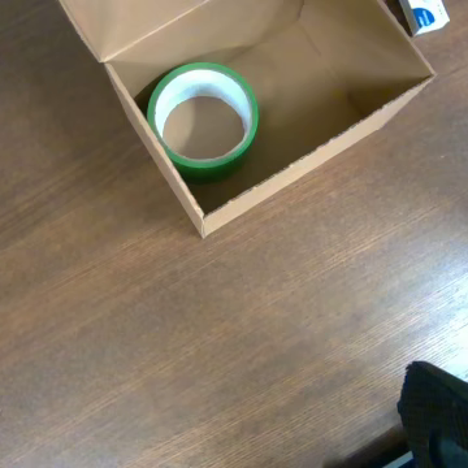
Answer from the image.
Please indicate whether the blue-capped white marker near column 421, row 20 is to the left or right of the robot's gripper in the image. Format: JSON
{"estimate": "right"}
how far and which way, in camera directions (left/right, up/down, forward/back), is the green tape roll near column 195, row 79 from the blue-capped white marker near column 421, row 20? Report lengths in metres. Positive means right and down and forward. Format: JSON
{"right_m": -0.207, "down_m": 0.065, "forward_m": -0.023}
